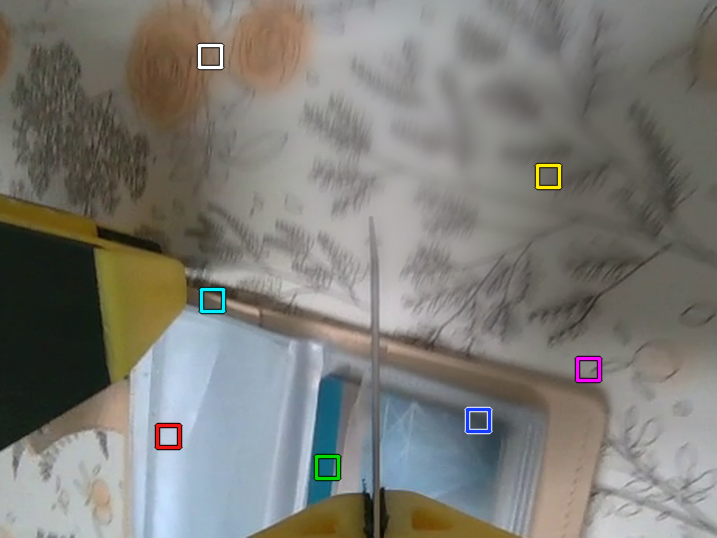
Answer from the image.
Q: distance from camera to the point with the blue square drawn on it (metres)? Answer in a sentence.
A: The camera is 0.157 meters from the point with the blue square drawn on it.
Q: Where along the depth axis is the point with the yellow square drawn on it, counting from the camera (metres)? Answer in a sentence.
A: The camera is 0.146 meters from the point with the yellow square drawn on it.
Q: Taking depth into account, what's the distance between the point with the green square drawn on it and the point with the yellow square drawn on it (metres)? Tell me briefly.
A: 0.102 meters or so.
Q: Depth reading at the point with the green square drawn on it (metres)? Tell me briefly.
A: Depth: 0.177 meters.
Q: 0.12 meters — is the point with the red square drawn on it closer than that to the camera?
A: No.
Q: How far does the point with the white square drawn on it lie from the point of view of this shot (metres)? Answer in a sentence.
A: I'd say 0.197 meters.
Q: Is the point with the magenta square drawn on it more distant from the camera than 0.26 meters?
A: No.
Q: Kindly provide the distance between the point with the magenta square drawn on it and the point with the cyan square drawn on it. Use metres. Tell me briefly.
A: About 0.120 meters.
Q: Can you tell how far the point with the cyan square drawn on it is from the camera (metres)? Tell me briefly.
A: Estimated at 0.202 meters.
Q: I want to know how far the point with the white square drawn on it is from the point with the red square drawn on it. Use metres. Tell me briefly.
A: Looks like 0.131 meters.
